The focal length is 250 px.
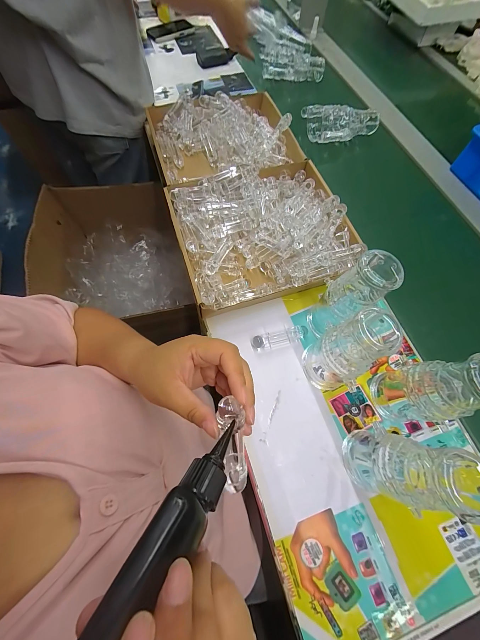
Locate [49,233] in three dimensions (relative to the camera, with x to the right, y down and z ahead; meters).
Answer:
(-0.555, -0.252, 0.727)

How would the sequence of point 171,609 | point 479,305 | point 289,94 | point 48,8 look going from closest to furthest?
point 171,609, point 48,8, point 479,305, point 289,94

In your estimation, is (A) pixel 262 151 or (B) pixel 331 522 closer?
(B) pixel 331 522

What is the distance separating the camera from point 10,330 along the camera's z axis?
0.719 feet

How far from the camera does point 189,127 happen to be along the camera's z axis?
0.60 m

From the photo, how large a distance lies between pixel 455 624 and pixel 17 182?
235.2 cm

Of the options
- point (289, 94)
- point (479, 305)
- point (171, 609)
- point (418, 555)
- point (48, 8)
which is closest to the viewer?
point (171, 609)

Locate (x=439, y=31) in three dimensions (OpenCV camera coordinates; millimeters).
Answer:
(727, -1051, 909)

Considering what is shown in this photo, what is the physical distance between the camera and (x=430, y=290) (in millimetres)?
632

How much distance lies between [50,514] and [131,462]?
65 millimetres

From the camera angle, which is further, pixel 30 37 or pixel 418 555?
pixel 30 37

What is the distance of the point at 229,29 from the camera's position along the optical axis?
2.137ft

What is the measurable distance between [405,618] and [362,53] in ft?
5.32

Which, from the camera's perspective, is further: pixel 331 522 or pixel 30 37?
pixel 30 37

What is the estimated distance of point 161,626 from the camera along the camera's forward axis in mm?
101

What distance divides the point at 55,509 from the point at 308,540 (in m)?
0.30

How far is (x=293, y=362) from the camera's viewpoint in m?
0.42

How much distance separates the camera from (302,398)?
1.306 feet

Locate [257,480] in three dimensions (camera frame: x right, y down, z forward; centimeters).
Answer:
(2.5, 22.7, 35.4)

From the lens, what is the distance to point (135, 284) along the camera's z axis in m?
0.77

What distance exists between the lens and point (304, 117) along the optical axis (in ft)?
2.18

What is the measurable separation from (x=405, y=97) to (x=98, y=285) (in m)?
1.35

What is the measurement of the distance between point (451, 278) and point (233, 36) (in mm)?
852
